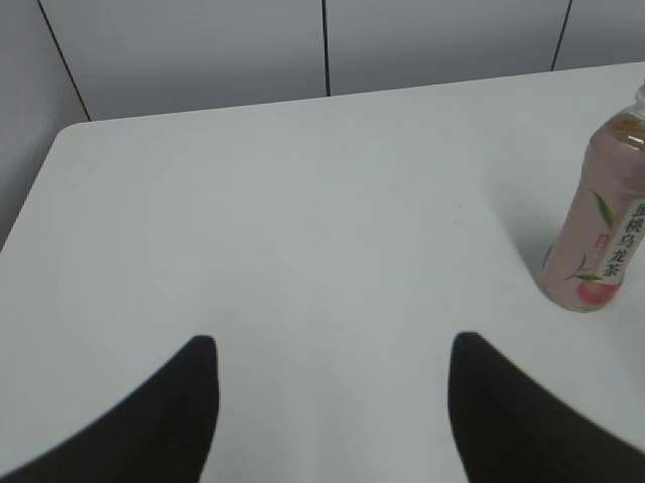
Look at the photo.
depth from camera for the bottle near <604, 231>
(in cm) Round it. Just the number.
38
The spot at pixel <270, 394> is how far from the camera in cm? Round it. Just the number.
40
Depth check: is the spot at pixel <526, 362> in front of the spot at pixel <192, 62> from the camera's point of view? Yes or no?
Yes
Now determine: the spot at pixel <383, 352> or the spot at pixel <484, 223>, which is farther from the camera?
spot at pixel <484, 223>
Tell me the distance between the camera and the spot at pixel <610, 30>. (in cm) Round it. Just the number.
82
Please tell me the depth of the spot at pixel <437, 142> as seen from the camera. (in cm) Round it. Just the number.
64
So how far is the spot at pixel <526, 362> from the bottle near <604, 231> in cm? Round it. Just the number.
12
